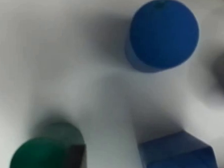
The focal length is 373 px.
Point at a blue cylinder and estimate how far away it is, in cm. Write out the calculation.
Pixel: (165, 35)
Opposite edges: (128, 31), (198, 40)
Size in the image = sqrt((198 - 128)^2 + (40 - 31)^2) = 71 px
Physical size: about 2.9 cm
Distance = focal length * physical size / size in the image = 373 * 2.9 / 71 = 15.2 cm
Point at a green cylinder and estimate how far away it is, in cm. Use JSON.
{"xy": [36, 165], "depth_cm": 16.2}
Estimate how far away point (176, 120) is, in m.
0.22
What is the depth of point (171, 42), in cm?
15.5
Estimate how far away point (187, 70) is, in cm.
21.8
